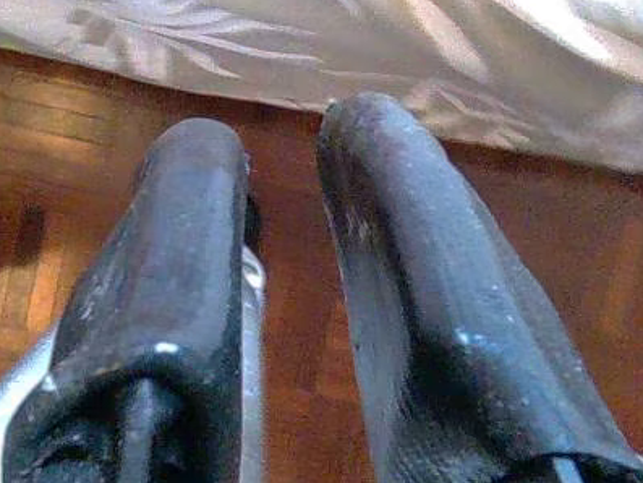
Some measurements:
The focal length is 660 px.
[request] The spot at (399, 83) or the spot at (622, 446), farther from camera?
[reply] the spot at (399, 83)
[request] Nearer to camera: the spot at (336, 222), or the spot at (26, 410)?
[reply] Going with the spot at (26, 410).
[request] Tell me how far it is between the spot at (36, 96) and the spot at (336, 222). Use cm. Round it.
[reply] Somewhere around 62cm.
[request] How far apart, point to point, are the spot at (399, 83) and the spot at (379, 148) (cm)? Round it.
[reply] Just about 32cm.
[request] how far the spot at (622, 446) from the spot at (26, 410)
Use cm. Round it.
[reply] Close to 6cm.
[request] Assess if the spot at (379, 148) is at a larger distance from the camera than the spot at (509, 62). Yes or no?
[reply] No.
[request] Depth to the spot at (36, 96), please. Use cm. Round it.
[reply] It's roughly 62cm from the lens.
